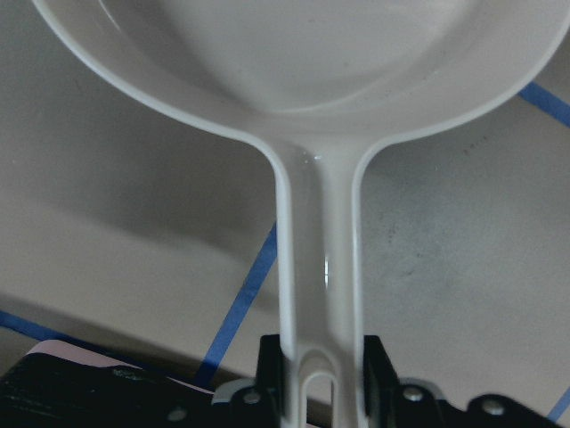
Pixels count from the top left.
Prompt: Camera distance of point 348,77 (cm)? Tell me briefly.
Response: From the lens, point 348,77 is about 20.0 centimeters away.

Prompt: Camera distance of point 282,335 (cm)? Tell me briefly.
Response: From the lens, point 282,335 is about 14.0 centimeters away.

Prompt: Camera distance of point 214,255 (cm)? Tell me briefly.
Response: From the lens, point 214,255 is about 22.9 centimeters away.

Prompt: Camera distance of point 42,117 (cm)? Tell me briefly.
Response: From the lens, point 42,117 is about 20.1 centimeters away.

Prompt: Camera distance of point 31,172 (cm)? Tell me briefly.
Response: From the lens, point 31,172 is about 20.7 centimeters away.

